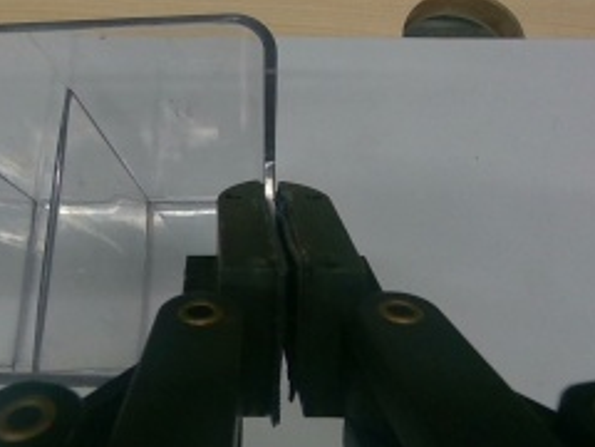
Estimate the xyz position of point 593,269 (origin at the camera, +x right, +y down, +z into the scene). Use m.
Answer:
(0.094, 0.014, 0.188)

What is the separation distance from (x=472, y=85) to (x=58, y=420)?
185 mm

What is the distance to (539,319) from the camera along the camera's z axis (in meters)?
0.183

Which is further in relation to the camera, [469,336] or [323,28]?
[323,28]

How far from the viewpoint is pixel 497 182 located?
0.634 feet

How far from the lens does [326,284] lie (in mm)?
78

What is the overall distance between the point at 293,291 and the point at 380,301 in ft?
0.041

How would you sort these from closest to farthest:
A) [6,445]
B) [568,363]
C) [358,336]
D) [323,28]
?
[6,445]
[358,336]
[568,363]
[323,28]

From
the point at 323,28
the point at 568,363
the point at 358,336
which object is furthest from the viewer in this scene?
the point at 323,28

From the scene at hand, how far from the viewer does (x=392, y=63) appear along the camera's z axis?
203 millimetres

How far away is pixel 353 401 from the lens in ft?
0.255

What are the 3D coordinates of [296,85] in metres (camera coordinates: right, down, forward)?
(-0.001, -0.051, 0.199)

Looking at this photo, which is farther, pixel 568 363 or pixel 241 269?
pixel 568 363

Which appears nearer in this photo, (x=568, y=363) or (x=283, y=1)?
(x=568, y=363)

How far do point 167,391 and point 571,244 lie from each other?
6.55 inches

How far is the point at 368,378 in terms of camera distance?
0.071 meters

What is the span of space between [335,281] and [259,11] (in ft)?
0.610

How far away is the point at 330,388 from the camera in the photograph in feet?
0.265

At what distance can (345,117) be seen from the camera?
0.197 m

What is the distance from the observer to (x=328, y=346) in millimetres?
80

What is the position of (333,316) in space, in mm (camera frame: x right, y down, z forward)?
(5, 13, 79)

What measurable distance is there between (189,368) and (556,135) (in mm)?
176

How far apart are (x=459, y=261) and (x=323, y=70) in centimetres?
8.3
